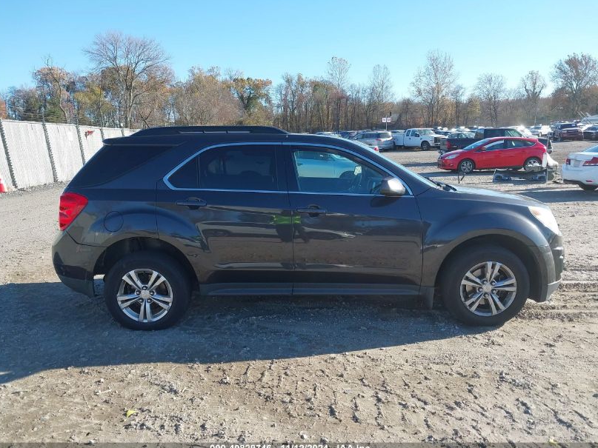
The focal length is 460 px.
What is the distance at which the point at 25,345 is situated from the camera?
14.0 ft

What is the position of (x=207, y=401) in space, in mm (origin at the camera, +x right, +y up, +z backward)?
(-654, -1276, -3338)

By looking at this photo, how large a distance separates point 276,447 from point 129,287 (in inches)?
92.4

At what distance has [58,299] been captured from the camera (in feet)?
17.8

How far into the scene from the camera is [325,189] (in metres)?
4.48

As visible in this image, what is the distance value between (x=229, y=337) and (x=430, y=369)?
181 cm

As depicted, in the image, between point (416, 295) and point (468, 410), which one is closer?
point (468, 410)

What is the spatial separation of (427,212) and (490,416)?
1.88 meters

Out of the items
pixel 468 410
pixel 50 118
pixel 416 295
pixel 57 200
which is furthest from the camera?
pixel 50 118

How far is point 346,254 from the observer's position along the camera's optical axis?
4.37 m

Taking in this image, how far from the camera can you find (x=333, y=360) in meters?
3.91

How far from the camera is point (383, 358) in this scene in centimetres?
394

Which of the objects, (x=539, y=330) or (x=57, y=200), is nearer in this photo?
(x=539, y=330)

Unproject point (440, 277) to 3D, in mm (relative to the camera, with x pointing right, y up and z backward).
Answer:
(1376, -518, -4536)

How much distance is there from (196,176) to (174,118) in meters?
56.4

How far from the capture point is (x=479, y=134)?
2640cm

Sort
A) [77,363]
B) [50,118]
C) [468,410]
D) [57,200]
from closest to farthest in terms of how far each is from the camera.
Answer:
1. [468,410]
2. [77,363]
3. [57,200]
4. [50,118]

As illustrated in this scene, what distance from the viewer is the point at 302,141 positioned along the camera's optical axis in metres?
4.59

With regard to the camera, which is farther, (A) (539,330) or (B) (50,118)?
(B) (50,118)

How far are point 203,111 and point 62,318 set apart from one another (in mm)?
48209

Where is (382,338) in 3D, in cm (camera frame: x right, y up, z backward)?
(78, -106, -433)

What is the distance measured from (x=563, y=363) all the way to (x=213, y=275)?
123 inches

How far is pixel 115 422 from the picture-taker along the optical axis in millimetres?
3095
